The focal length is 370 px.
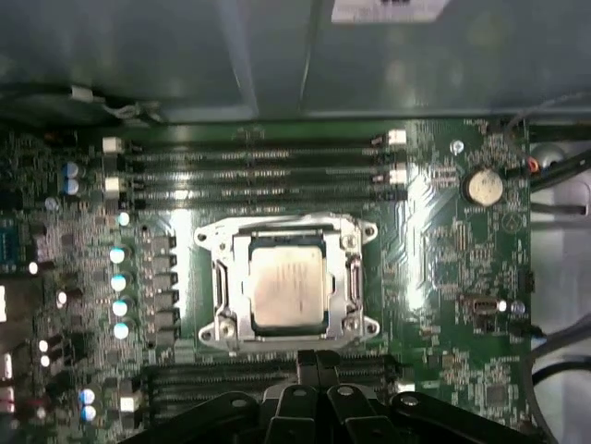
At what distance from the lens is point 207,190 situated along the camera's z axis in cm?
20.3

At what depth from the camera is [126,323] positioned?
0.20m

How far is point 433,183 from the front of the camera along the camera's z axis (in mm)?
209

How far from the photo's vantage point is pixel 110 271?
0.20m

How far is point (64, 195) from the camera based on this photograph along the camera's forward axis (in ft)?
0.66

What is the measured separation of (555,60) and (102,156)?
8.47 inches

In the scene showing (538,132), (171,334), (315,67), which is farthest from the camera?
(538,132)

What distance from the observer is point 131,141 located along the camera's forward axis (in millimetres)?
193

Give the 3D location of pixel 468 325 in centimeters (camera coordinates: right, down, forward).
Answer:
(10.3, 5.8, 21.3)

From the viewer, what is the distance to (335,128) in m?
0.20

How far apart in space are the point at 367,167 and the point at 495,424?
0.14m

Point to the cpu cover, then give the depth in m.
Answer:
(242,248), 0.200 m

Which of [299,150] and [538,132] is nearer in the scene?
[299,150]

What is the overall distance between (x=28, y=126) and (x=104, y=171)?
3.9 cm

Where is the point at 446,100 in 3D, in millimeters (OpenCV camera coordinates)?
(77, -63, 184)

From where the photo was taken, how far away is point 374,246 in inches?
8.23

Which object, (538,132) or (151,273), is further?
(538,132)

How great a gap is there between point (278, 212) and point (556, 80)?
0.468 ft
